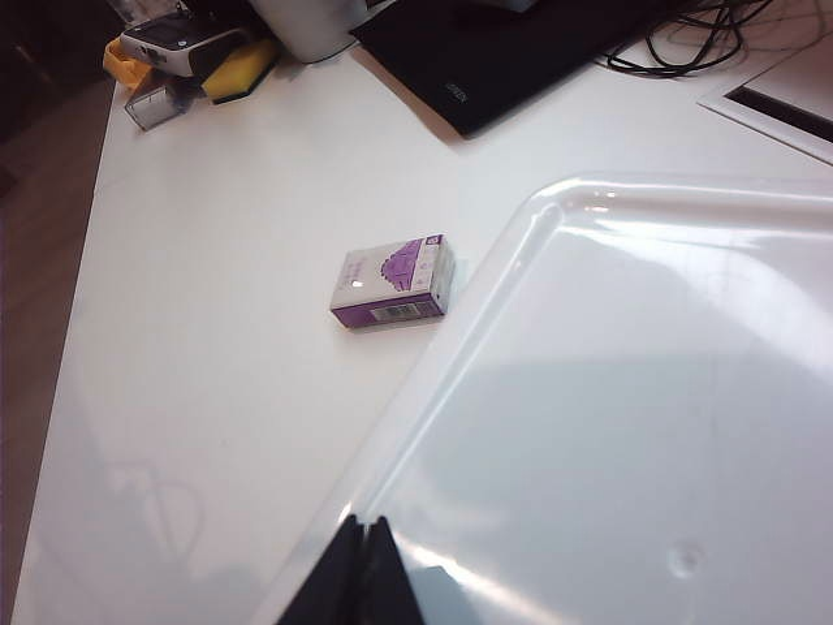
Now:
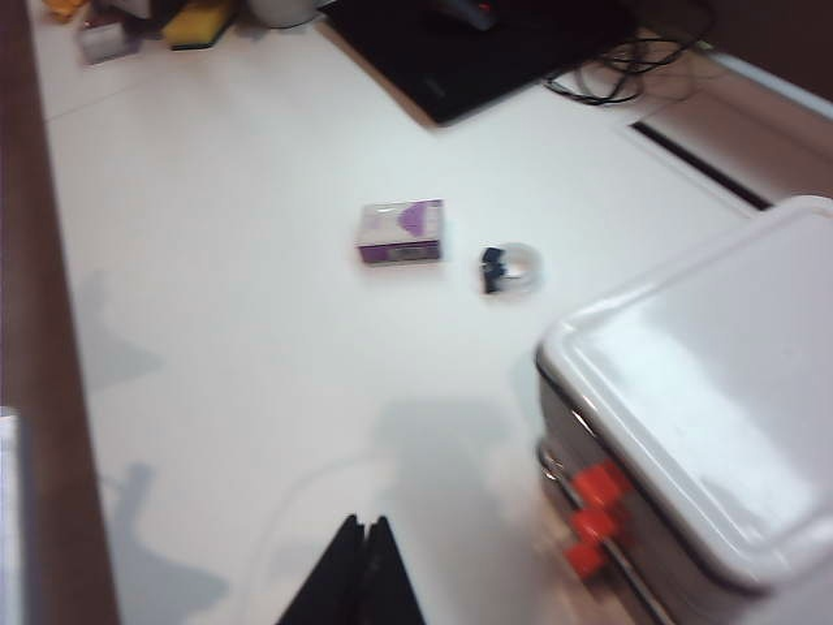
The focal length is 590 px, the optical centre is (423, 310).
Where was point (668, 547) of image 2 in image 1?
out of view
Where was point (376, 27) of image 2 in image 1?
[408, 40]
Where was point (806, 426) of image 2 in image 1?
out of view
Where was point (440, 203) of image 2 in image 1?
[440, 239]
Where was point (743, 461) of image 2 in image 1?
out of view
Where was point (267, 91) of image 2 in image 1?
[291, 131]
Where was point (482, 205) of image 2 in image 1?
[506, 232]
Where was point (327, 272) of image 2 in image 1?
[302, 343]
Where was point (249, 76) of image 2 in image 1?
[278, 118]
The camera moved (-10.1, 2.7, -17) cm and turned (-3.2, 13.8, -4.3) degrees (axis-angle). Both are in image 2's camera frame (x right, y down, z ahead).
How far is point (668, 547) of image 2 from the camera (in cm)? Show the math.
In image 1: out of view, so can't triangulate
Estimated depth ≈ 24.0 cm
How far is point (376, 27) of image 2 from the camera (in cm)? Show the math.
In image 1: (408, 40)
Lens distortion: small
Corrected for the turn = (408, 40) rotated by (3.2, -13.8, 4.3) degrees = (283, -17)
Disparity in x = 283 - 376 = -93 px
Pixels from centre = 283 - 423 = -140 px
Depth = (focal length · move right - pixels from centre · move ahead) / disparity = (590 · (-10.1) - (-140) · (-17)) / (-93) = (-5959 - 2380) / (-93) = -8339 / (-93) = 89.7 cm
